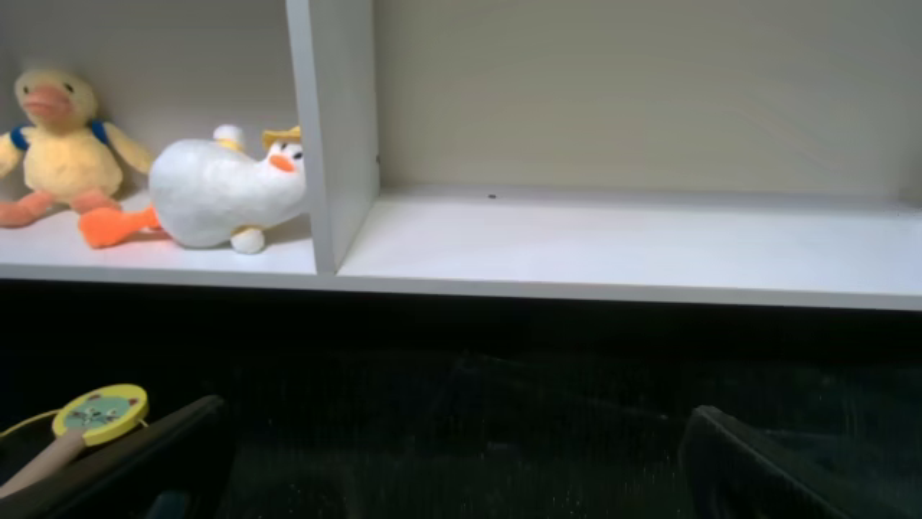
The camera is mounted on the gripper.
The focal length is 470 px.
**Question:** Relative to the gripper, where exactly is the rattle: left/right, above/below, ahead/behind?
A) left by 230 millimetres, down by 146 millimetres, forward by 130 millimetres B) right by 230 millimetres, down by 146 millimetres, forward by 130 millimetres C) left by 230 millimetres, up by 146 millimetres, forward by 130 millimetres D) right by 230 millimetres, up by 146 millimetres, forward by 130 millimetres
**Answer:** A) left by 230 millimetres, down by 146 millimetres, forward by 130 millimetres

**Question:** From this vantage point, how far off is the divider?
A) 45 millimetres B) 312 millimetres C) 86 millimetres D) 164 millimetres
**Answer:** B) 312 millimetres

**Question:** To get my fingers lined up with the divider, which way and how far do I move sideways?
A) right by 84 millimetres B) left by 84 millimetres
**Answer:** B) left by 84 millimetres

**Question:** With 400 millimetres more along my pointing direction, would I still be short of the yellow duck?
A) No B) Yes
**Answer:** A) No

